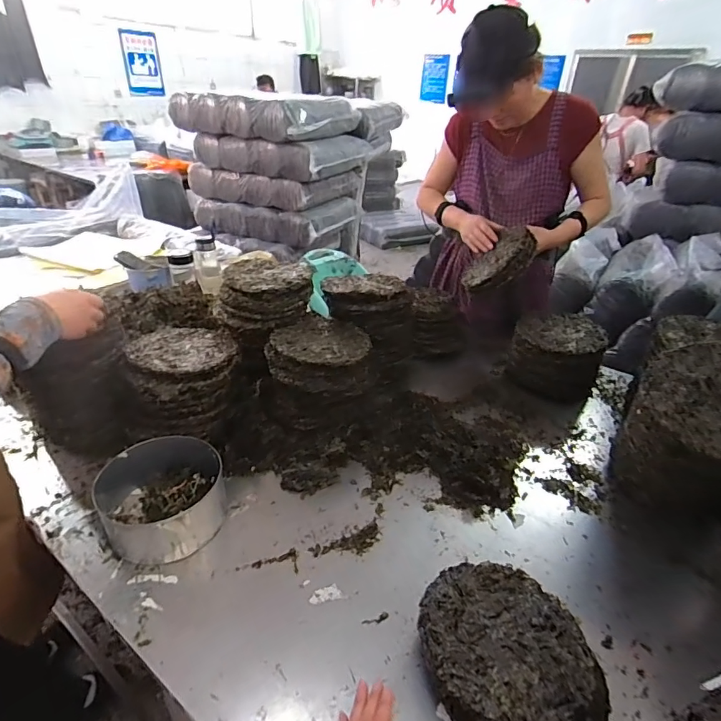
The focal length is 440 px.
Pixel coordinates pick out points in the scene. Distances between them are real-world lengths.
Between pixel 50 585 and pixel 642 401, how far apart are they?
1.067 meters

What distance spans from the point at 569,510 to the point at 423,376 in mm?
508

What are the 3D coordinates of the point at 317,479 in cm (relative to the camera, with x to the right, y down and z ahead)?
(-8.0, 22.4, 82.5)

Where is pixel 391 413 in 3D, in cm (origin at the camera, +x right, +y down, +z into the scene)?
(7.1, 12.3, 101.2)

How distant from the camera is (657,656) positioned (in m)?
0.605

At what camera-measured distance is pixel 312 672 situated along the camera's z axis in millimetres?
556

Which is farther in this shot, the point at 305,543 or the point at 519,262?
the point at 519,262

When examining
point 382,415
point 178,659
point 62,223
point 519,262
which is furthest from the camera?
point 62,223

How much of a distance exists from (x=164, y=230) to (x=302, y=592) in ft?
6.220

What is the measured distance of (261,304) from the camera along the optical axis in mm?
954

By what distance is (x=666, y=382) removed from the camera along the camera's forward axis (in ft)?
2.306

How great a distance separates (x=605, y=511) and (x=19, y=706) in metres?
1.369

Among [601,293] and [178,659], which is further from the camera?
[601,293]

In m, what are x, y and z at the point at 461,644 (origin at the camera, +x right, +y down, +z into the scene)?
(0.122, 0.345, 0.534)

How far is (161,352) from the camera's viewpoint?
0.858 metres

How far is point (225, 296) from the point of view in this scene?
967 millimetres

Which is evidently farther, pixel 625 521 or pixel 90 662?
pixel 90 662

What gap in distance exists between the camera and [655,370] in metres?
0.717

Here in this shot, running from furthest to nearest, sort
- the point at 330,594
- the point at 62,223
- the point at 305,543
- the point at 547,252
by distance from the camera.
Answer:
the point at 62,223, the point at 547,252, the point at 305,543, the point at 330,594

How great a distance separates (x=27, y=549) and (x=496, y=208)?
1394 mm

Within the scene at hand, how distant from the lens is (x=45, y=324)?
0.646 metres

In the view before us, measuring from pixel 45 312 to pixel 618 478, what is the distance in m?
1.052

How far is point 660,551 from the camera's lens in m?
0.745
